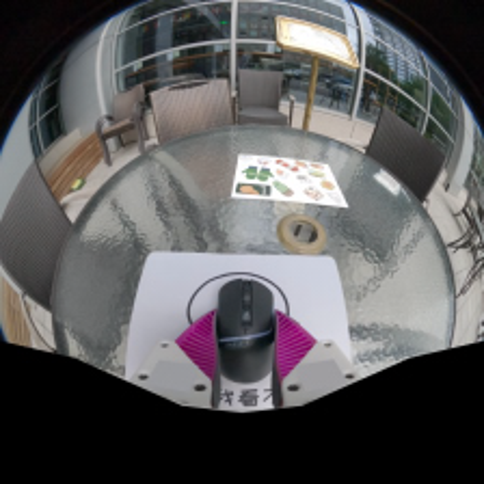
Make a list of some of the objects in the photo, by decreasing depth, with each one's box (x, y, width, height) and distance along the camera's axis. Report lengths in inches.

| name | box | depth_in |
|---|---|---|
| brown wicker chair | [95, 84, 52, 82] | 67.2 |
| brown wicker chair | [238, 69, 56, 56] | 67.0 |
| brown wicker chair | [149, 80, 84, 65] | 35.3 |
| printed paper sheet | [231, 153, 117, 54] | 13.8 |
| beige round umbrella cap | [277, 214, 49, 41] | 10.8 |
| white mouse pad | [125, 253, 227, 158] | 8.8 |

